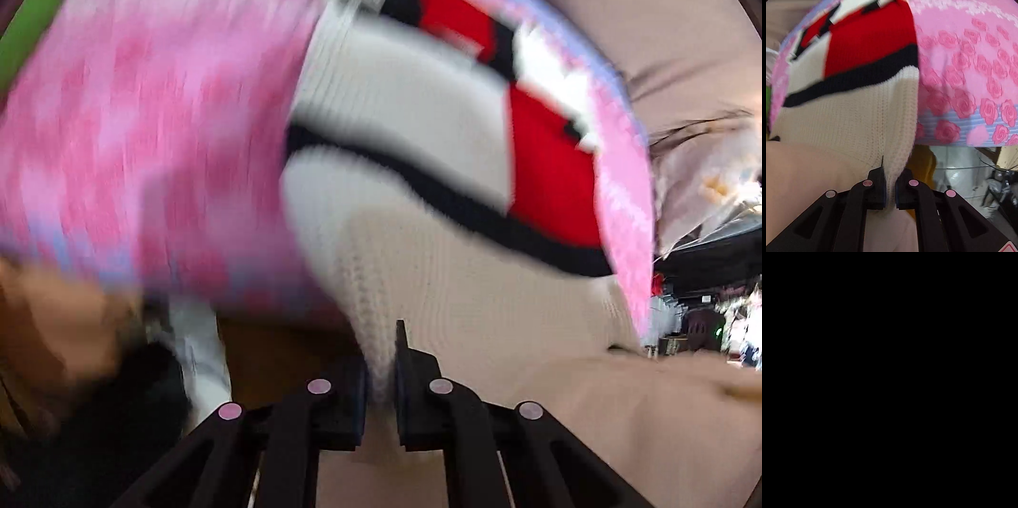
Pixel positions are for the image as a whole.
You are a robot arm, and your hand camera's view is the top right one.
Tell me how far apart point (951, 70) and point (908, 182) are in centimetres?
15.7

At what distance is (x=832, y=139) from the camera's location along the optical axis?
14.5 centimetres

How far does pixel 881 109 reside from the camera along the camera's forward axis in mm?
129

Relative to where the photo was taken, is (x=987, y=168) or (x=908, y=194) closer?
(x=908, y=194)

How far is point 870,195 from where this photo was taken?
6.5cm

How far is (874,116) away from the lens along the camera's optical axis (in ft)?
0.428

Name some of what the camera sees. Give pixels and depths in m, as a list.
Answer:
- pink cloth [977, 77]: 0.132 m

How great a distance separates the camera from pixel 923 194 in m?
0.062

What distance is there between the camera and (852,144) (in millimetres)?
134

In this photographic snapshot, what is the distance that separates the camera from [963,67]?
0.138m

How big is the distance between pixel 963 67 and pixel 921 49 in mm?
70

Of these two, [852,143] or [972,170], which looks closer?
[852,143]

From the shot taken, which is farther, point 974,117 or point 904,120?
point 974,117

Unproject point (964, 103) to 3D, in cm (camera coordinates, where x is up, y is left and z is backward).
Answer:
(3.1, -9.9, -13.9)

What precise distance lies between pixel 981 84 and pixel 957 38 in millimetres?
88

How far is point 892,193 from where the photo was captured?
0.269 ft

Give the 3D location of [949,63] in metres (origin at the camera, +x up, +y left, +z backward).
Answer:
(0.093, -0.085, -0.144)

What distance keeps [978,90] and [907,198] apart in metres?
0.165
